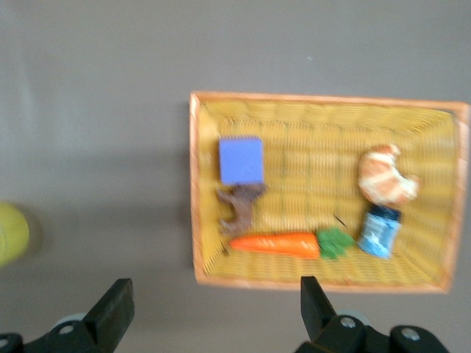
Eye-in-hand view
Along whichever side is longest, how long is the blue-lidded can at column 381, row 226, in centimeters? 7.7
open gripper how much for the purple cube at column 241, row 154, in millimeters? 60
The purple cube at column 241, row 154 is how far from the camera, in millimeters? 399
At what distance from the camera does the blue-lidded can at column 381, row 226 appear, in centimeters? 43.7
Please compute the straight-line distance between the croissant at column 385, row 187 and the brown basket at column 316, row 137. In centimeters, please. 12.8
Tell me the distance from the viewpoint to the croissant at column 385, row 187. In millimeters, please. 426
